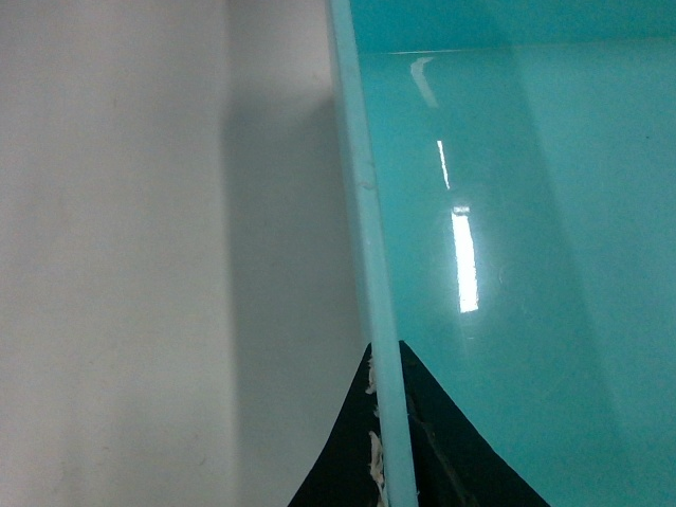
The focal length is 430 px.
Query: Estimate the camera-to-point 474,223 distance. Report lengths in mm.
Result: 168 millimetres
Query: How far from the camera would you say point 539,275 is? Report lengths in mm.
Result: 164 millimetres
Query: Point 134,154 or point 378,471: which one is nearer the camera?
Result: Point 378,471
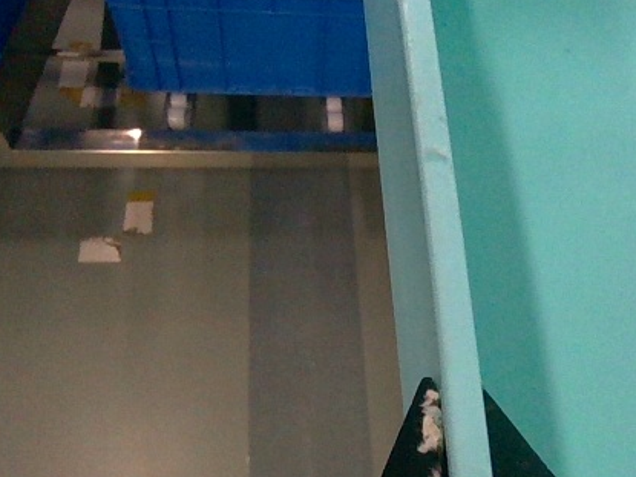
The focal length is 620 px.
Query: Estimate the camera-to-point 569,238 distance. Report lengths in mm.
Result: 165 millimetres
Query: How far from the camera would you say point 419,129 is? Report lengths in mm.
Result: 71 millimetres
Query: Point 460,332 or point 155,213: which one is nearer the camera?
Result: Point 460,332
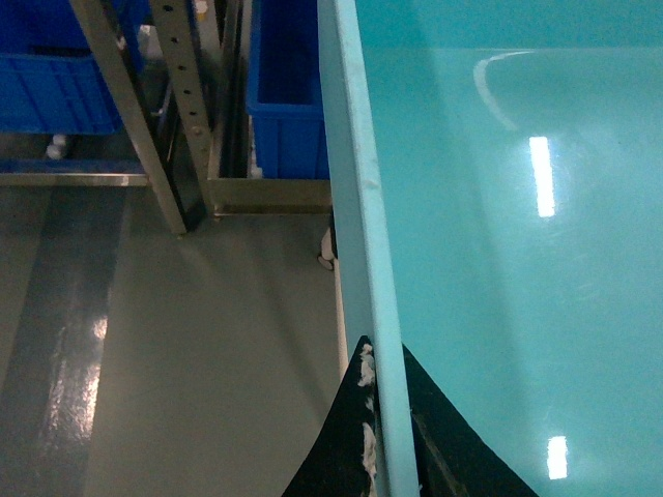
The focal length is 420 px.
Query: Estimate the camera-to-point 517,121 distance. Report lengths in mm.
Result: 190 millimetres
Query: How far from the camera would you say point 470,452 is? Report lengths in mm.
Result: 65 millimetres
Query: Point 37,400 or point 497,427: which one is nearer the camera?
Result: Point 497,427
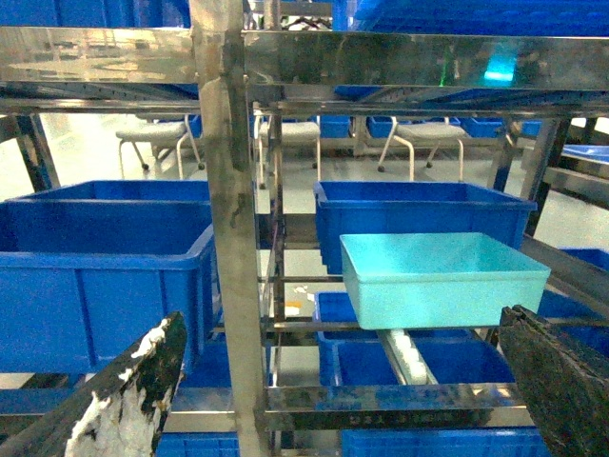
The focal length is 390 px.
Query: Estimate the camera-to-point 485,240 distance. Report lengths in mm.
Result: 820 millimetres
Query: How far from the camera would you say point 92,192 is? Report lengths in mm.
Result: 1077 millimetres
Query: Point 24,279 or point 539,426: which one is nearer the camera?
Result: Point 539,426
